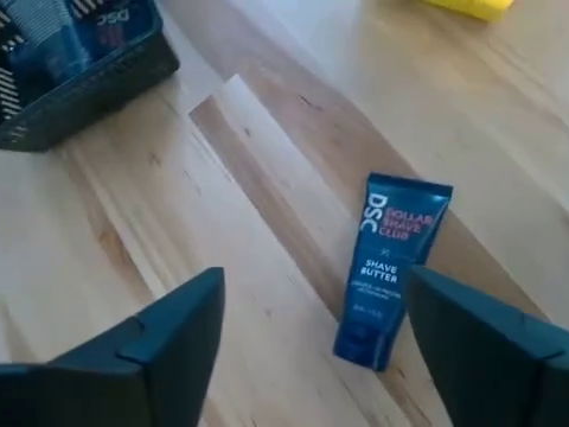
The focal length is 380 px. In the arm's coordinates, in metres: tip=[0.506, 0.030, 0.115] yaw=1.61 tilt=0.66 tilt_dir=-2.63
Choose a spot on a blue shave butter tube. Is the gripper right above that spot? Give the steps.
Blue shave butter tube: pixel (408, 202)
Going straight down, the gripper lands at: (367, 287)
Error right in the image ≈ 0.024 m
Error up in the image ≈ 0.045 m
Image right, in the arm's axes = (cos(yaw), sin(yaw)) = (cos(1.61), sin(1.61)) = (-0.039, 0.999)
Image up, in the arm's axes = (-sin(yaw), cos(yaw)) = (-0.999, -0.039)
Move = error right · image right + error up · image up = 0.024 · (-0.039, 0.999) + 0.045 · (-0.999, -0.039) = (-0.046, 0.022) m
New position = tip + move = (0.506, 0.030) + (-0.046, 0.022) = (0.460, 0.052) m
Distance to move = √((-0.046)² + 0.022²) = 0.051 m
Lined up (within 0.02 m)? 0.051 ≥ 0.02, so no
